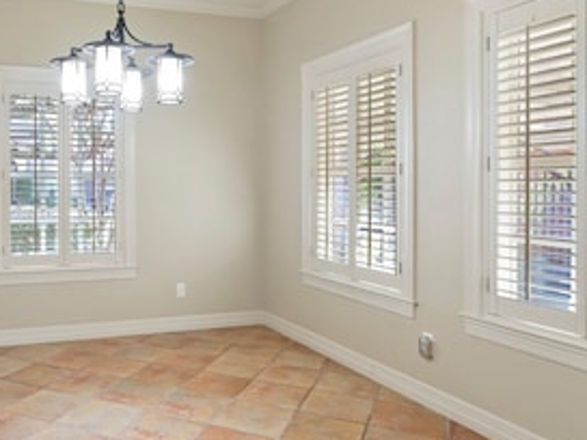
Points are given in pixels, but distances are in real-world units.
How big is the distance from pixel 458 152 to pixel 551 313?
937 mm

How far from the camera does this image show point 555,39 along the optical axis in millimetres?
2912

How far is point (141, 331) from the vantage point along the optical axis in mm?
4916

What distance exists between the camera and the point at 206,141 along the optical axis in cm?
512

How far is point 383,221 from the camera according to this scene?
4054mm

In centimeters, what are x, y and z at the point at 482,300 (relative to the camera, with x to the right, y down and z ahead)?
(91, 40, 335)

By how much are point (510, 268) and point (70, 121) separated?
10.7 ft

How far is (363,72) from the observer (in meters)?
4.13

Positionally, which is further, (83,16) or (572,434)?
(83,16)

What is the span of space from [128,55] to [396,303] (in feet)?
7.65

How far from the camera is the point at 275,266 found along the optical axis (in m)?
5.33

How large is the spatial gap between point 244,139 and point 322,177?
3.39 feet

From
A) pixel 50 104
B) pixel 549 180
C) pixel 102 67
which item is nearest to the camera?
pixel 102 67

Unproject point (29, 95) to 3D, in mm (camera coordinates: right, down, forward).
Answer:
(-2120, -996, 4283)

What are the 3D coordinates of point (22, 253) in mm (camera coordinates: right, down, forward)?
(-2164, 274, 4339)

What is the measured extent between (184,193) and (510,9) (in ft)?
9.53

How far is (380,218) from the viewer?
13.4ft

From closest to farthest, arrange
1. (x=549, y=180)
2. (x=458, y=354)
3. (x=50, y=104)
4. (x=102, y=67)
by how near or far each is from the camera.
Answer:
(x=102, y=67), (x=549, y=180), (x=458, y=354), (x=50, y=104)

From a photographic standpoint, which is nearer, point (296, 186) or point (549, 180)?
point (549, 180)

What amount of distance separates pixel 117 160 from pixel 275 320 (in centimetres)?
198

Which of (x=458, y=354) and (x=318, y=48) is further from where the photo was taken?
(x=318, y=48)

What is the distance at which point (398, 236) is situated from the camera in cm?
390

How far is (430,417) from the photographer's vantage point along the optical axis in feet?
11.8
